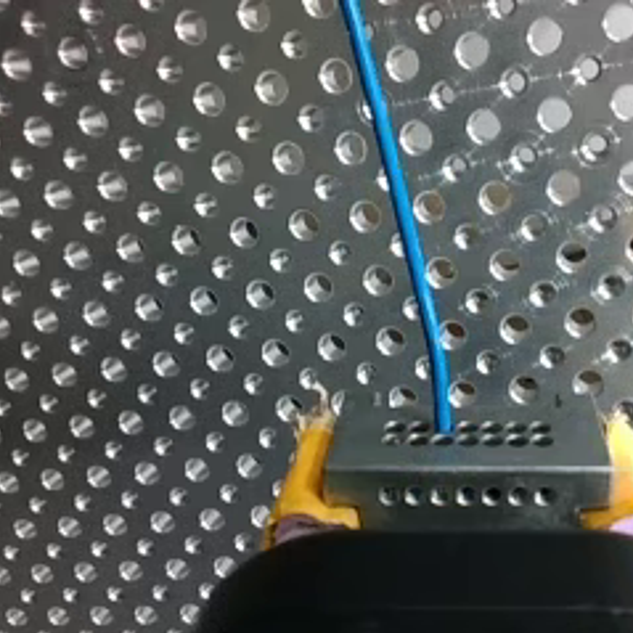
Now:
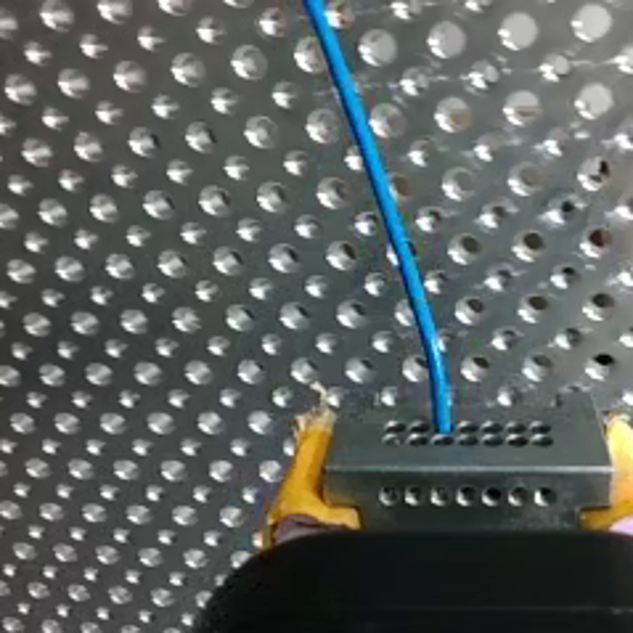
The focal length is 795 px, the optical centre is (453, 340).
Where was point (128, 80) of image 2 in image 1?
[146, 114]
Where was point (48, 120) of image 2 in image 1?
[69, 161]
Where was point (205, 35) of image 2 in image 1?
[224, 63]
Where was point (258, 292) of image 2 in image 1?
[291, 325]
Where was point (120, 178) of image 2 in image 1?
[145, 216]
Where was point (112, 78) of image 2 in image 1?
[132, 113]
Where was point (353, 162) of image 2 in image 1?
[384, 183]
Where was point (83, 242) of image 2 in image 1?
[109, 285]
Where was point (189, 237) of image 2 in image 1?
[218, 271]
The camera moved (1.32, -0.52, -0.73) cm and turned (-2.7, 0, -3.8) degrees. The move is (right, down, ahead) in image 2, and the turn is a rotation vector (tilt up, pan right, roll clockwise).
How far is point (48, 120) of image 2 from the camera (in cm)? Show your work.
Same point in image 1: (69, 161)
Lens distortion: small
Without the rotation = (69, 161) rotated by (2.7, 0, 3.8) degrees = (78, 96)
Disparity in x = 78 - 48 = 30 px
Pixels from centre = 78 - 453 = -375 px
Depth = (focal length * move right - pixels from centre * move ahead) / disparity = (795 * 1.32 - (-375) * (-0.73)) / 30 = (1049.4 - 273.75) / 30 = 775.65 / 30 = 25.9 cm
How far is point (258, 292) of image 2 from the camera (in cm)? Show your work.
Same point in image 1: (291, 325)
Lens distortion: small
Without the rotation = (291, 325) rotated by (2.7, 0, 3.8) degrees = (293, 277)
Disparity in x = 293 - 258 = 35 px
Pixels from centre = 293 - 453 = -160 px
Depth = (focal length * move right - pixels from centre * move ahead) / disparity = (795 * 1.32 - (-160) * (-0.73)) / 35 = (1049.4 - 116.8) / 35 = 932.6 / 35 = 26.6 cm
